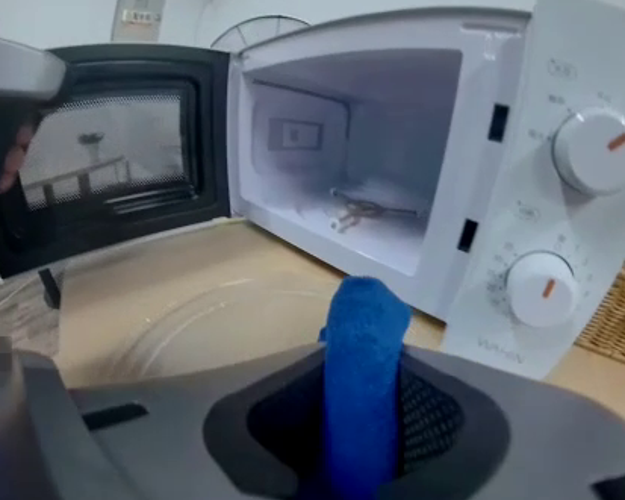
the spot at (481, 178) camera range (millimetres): 118
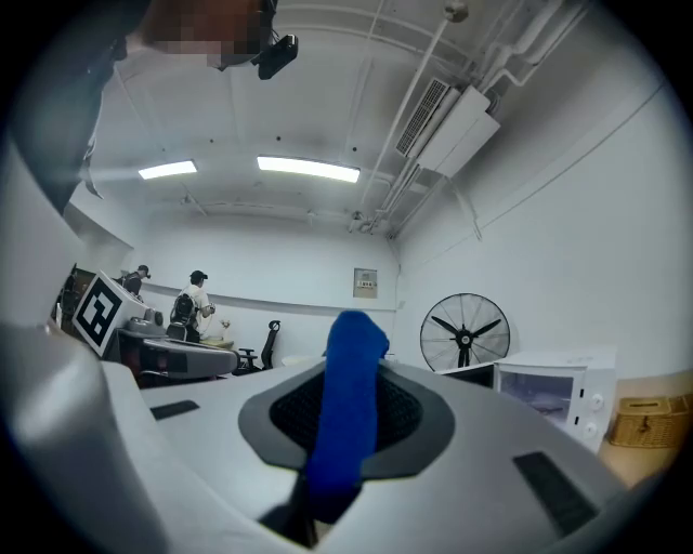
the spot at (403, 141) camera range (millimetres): 1394
